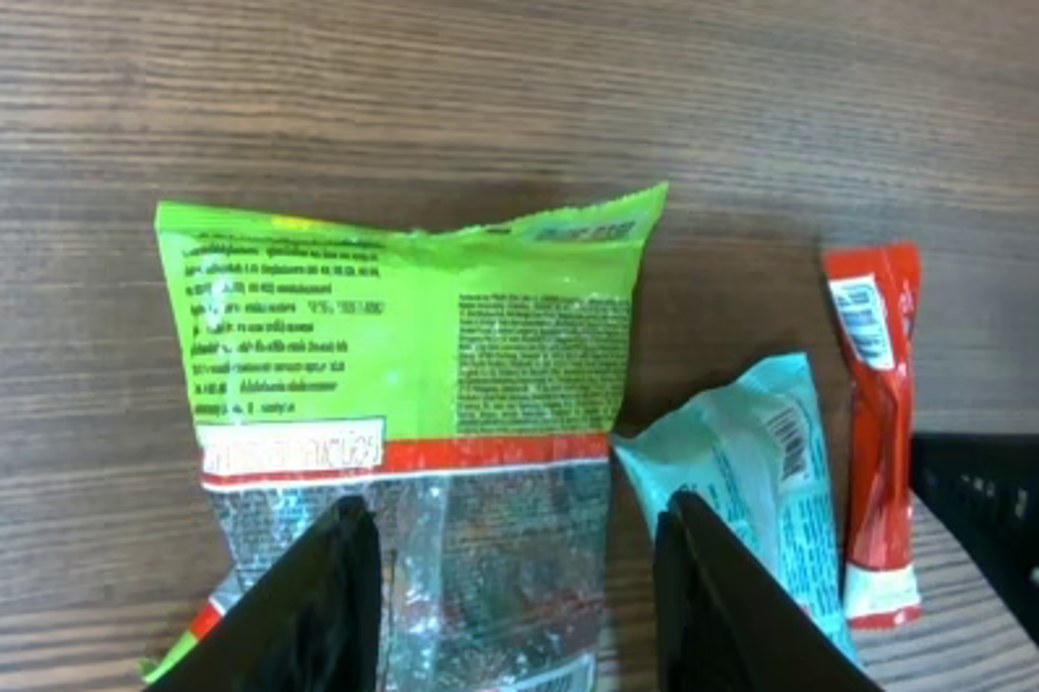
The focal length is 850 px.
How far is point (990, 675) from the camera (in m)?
0.36
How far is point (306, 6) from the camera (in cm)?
24.0
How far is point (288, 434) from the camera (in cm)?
20.8
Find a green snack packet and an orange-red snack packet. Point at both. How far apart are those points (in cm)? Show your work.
Green snack packet: pixel (403, 356), depth ≈ 22.3 cm
Orange-red snack packet: pixel (873, 275), depth ≈ 29.7 cm
Offset across the image ≈ 15.5 cm
Depth offset = 29.7 - 22.3 = 7.4 cm
Total distance = √(offset across the image² + depth offset²) = √(15.5² + 7.4²) = 17.2 cm
